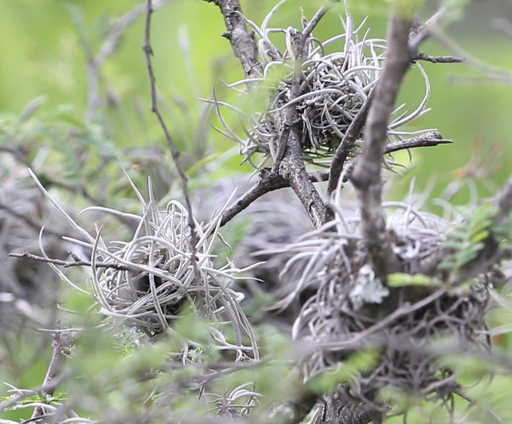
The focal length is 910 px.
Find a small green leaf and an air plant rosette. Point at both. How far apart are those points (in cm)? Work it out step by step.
Small green leaf: pixel (409, 280), depth ≈ 32.7 cm
Air plant rosette: pixel (163, 276), depth ≈ 42.3 cm
Difference across the image ≈ 9.8 cm
Depth difference = 42.3 - 32.7 = 9.6 cm
Total distance = √(difference across the image² + depth difference²) = √(9.8² + 9.6²) = 13.7 cm
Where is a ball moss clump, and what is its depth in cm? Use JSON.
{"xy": [318, 92], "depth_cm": 44.0}
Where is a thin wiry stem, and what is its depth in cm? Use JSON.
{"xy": [70, 262], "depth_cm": 43.3}
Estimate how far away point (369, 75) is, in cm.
46.1
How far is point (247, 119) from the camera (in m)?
0.455
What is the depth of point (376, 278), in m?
0.339
